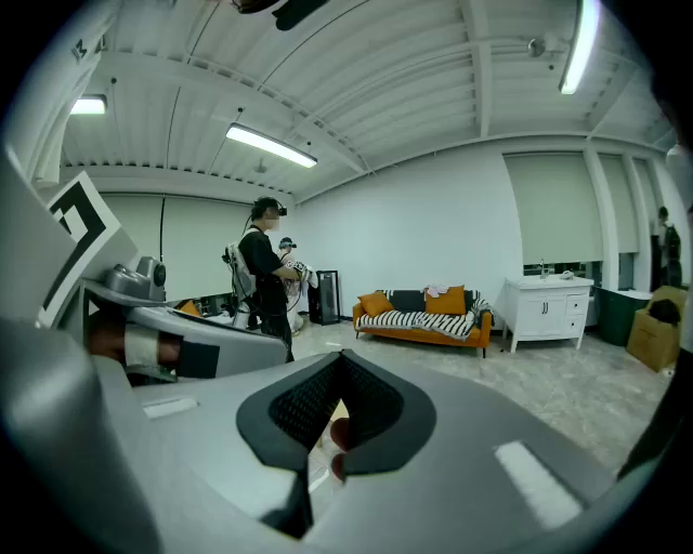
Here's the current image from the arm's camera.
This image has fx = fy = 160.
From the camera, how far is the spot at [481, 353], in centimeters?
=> Around 146cm
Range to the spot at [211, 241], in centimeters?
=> Around 251cm
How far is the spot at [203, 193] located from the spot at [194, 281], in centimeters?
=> Around 154cm
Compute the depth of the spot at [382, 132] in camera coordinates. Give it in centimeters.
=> Around 181cm
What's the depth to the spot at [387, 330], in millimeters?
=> Around 2001mm
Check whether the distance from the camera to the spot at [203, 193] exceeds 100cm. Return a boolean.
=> True
